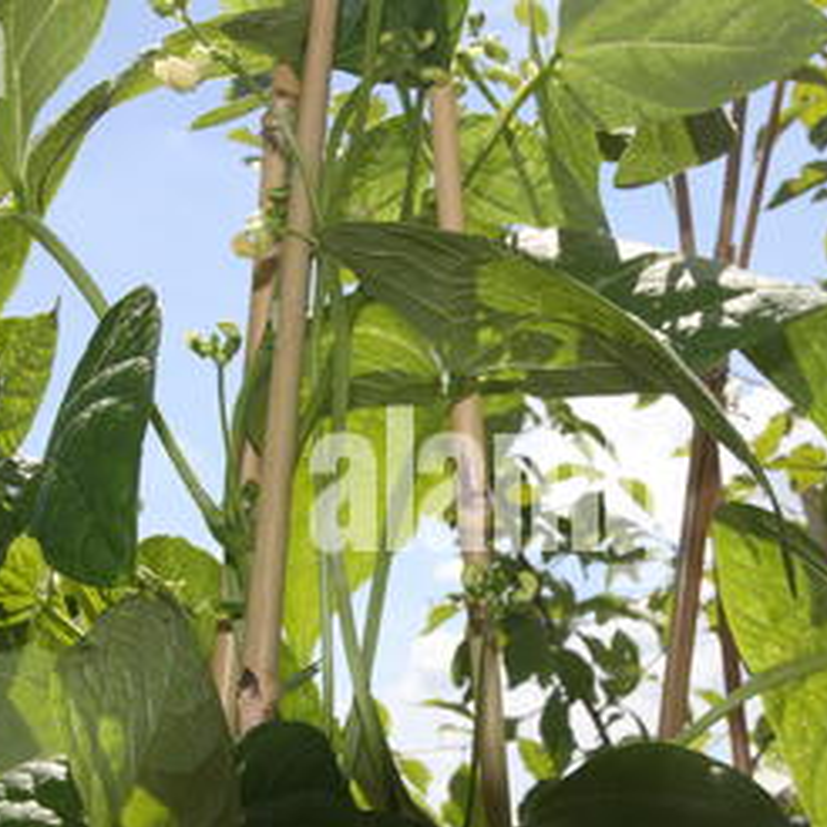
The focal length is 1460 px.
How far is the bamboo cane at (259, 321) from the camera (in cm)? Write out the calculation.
Edges: (271, 75), (233, 731)
Real size ≈ 19.6 cm
Apparent size = √((271 − 233)² + (731 − 75)²) = 657 px
Distance from the camera = focal length × real size / apparent size = 1460 × 19.6 / 657 = 43.6 cm
